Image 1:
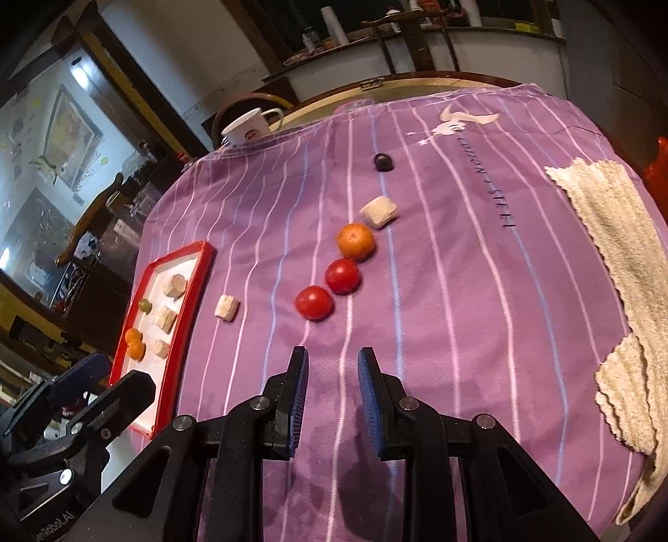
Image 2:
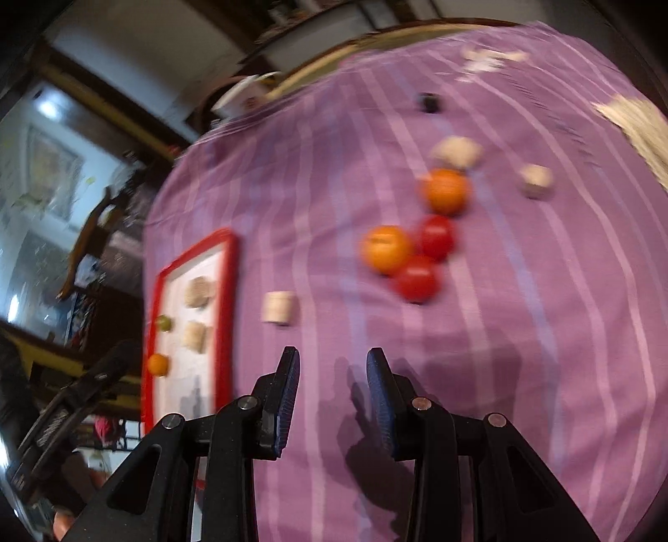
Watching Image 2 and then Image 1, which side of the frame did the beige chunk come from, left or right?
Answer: left
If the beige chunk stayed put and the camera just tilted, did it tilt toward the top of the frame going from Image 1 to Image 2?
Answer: yes
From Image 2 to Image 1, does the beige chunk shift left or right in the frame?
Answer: right
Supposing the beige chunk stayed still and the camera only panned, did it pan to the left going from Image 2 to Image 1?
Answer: yes
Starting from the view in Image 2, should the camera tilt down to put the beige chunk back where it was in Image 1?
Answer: yes
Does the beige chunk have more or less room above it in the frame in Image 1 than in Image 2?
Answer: less
